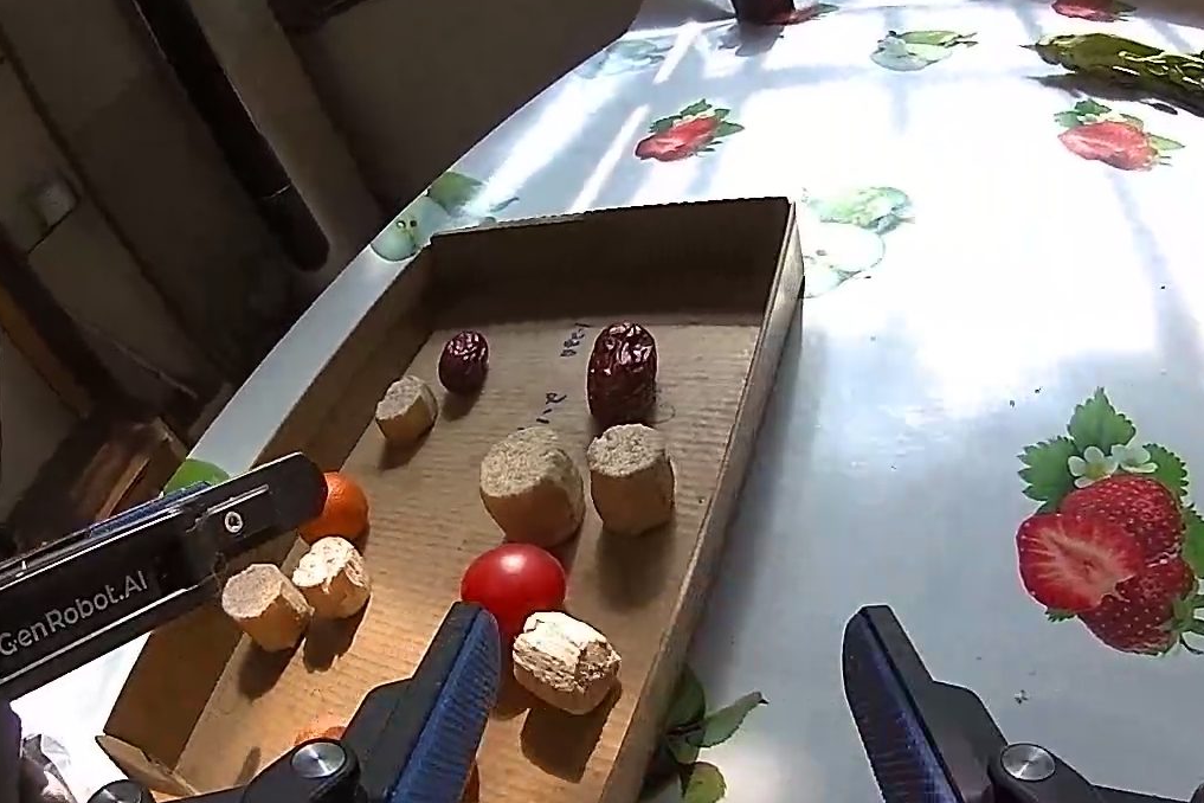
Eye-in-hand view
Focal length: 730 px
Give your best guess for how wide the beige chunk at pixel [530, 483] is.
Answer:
3.2 cm
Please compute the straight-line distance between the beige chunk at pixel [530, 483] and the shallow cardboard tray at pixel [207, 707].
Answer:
17.3 cm
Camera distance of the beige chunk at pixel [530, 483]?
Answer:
22.3 cm
